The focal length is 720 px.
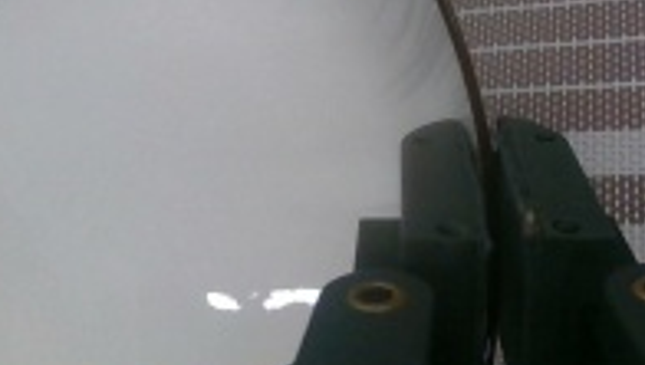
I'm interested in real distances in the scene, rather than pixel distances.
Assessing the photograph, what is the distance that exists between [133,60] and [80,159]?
1.11 inches

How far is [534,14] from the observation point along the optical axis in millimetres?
179

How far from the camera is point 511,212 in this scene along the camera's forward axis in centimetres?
8.3

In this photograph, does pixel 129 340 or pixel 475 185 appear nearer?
pixel 475 185

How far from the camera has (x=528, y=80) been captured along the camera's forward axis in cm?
17.2

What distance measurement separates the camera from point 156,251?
176 millimetres

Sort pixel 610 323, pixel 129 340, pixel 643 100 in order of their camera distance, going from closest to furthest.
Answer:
pixel 610 323
pixel 643 100
pixel 129 340

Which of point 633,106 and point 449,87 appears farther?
point 633,106

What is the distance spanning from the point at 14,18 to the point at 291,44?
7.5 centimetres

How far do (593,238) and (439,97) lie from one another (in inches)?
2.25

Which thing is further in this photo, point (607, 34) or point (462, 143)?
point (607, 34)

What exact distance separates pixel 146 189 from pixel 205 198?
0.053ft

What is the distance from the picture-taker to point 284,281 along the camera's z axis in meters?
0.160

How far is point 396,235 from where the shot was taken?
8.5 cm

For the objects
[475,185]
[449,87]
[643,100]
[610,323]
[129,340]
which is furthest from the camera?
[129,340]

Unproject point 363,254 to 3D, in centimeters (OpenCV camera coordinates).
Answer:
(0.5, 0.8, 8.4)

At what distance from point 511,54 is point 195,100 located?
0.259 feet

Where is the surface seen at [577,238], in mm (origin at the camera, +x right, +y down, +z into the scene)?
(27, 6, 73)

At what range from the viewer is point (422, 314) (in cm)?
6.7

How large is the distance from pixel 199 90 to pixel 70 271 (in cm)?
5.6

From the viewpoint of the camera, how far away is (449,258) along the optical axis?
7.6 cm

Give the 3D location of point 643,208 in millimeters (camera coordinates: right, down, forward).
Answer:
(69, 6, 147)

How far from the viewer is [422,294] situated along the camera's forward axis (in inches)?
2.77
